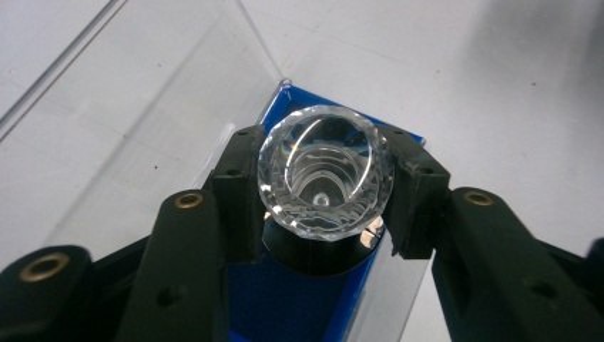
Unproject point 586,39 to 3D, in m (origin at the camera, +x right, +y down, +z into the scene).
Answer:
(0.186, -0.087, 0.202)

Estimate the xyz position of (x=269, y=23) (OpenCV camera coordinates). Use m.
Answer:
(-0.023, -0.103, 0.214)

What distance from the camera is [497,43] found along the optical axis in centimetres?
20.3

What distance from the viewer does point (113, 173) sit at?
0.586ft

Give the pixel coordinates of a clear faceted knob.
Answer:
(325, 171)

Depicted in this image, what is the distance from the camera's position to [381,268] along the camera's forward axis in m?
0.16

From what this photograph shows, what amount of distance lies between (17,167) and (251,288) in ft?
0.53

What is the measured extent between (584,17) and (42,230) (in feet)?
1.19

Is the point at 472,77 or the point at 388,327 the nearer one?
the point at 388,327

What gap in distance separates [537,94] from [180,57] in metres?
0.23

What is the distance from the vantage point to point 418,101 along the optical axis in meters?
0.19

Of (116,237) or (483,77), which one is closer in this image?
(116,237)

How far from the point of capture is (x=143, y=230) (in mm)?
167

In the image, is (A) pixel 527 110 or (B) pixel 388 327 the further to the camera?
(A) pixel 527 110

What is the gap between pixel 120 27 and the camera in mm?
216

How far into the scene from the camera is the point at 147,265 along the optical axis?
5.6 cm

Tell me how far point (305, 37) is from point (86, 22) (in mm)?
157

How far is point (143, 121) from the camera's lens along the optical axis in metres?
0.19
